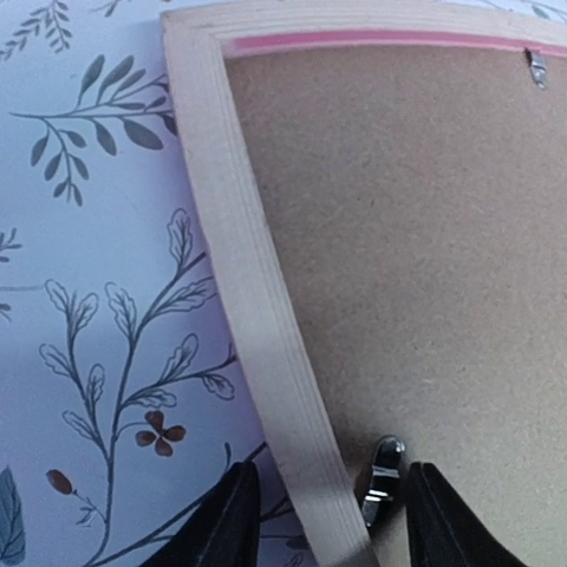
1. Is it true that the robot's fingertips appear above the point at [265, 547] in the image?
yes
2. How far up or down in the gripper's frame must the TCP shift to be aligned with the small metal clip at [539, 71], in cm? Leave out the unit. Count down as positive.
-10.5
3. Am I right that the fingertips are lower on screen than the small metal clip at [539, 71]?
yes
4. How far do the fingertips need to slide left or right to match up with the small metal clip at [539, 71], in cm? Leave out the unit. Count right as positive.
8.2
